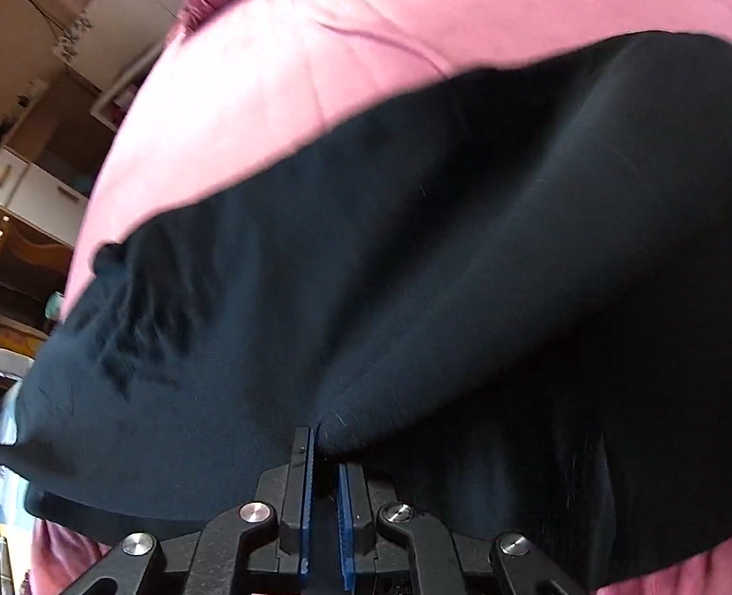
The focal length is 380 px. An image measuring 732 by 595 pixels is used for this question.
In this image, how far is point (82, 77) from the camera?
130.0cm

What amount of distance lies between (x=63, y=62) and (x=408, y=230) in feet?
7.112

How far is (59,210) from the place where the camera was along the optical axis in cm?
115.0

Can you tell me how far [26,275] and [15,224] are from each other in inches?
8.80

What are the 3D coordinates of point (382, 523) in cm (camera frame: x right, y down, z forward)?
(0.5, 5.1, 7.5)

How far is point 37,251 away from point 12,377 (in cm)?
65.3

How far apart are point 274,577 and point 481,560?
0.046 m

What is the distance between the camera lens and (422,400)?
118mm

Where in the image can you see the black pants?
[448, 253]

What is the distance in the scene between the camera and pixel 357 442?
0.114 m

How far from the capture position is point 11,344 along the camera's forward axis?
2.856ft

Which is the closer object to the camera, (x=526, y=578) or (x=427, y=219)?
(x=526, y=578)

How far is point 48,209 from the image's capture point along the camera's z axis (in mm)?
1098

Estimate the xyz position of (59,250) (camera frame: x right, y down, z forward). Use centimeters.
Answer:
(-116.5, -21.9, 110.4)

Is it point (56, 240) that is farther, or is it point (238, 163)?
point (56, 240)

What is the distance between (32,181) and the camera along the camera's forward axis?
1.032 meters

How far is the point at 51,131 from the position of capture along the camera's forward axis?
1.355m

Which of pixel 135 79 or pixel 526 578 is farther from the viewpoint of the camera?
pixel 135 79
